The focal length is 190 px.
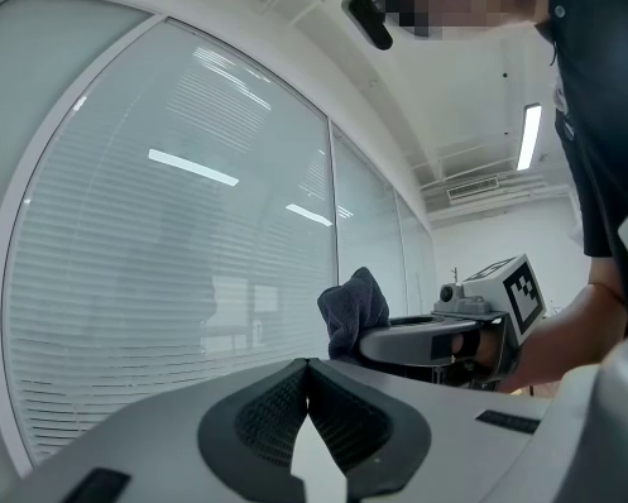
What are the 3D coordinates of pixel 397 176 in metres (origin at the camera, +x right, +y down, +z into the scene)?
(0.933, -0.850, 1.999)

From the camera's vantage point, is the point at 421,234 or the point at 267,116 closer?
the point at 267,116

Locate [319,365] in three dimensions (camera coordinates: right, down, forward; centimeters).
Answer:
(0.3, 6.2, 9.3)

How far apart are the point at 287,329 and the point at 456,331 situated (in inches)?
22.07

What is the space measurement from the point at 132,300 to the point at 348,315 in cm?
45.8

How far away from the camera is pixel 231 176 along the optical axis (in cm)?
54.9

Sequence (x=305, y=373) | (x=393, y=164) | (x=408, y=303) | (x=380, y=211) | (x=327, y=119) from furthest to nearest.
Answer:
(x=393, y=164) > (x=408, y=303) > (x=380, y=211) > (x=327, y=119) > (x=305, y=373)

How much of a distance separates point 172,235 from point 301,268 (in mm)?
436

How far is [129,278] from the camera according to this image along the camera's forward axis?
1.018 feet

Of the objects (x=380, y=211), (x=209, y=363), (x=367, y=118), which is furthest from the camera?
(x=367, y=118)

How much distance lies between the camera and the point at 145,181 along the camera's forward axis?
36.2 cm

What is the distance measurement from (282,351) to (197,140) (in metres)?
0.717

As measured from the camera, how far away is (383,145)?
1.870 meters

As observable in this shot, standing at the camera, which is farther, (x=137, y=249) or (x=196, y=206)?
(x=196, y=206)

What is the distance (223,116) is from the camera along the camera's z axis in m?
0.552

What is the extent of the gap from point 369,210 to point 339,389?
1271 mm

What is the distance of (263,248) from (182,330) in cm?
33.2

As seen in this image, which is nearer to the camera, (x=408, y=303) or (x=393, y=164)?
(x=408, y=303)

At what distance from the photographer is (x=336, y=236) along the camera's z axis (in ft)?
2.923

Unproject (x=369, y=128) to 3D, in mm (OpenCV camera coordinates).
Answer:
(549, -1212, 1684)

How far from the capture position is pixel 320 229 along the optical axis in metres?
0.818

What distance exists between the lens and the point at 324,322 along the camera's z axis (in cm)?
73.7

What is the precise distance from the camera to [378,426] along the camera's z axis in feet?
0.156
